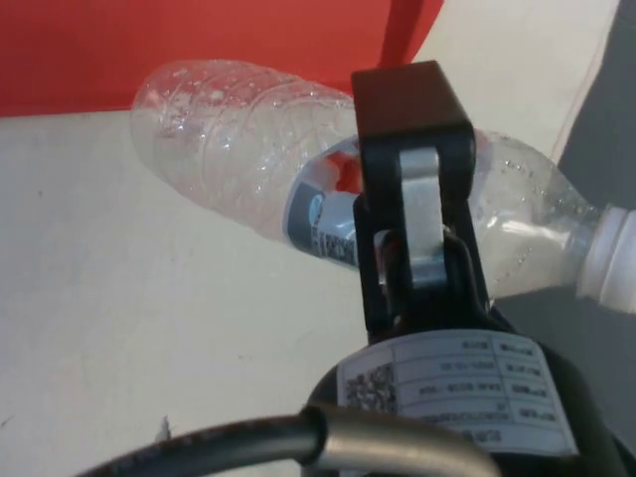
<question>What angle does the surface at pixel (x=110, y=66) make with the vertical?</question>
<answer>88°</answer>
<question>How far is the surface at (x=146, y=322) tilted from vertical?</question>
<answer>90°</answer>
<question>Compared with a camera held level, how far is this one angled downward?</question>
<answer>46°</answer>
